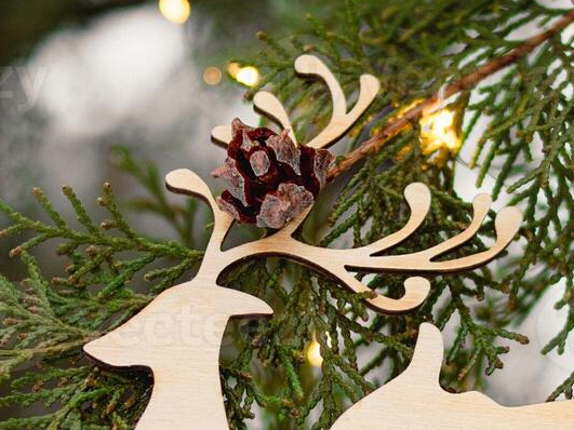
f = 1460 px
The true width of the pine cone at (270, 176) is 0.7 inches.
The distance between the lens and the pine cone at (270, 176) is 8.8 inches.
